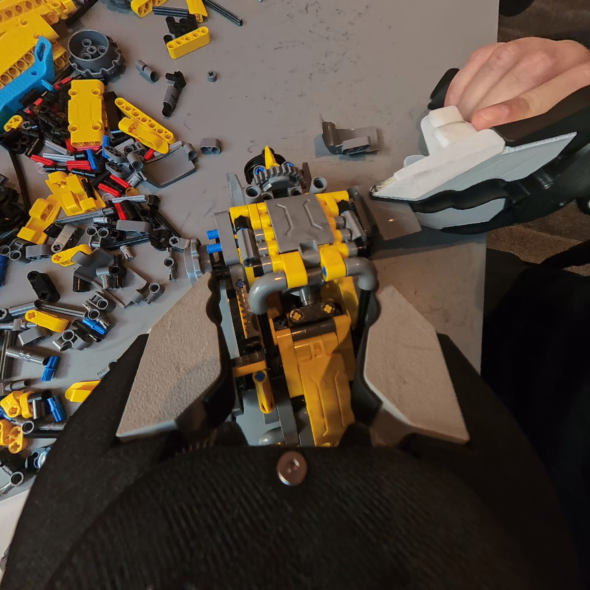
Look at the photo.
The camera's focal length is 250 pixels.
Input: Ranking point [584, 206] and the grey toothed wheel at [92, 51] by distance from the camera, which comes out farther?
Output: grey toothed wheel at [92, 51]
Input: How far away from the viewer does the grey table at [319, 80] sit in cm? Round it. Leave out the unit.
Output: 22
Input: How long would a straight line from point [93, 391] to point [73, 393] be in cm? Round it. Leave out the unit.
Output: 13
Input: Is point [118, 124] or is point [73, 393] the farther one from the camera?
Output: point [118, 124]
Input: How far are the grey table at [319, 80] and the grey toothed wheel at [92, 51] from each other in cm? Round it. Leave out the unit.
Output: 19
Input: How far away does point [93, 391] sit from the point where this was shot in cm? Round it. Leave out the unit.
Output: 7
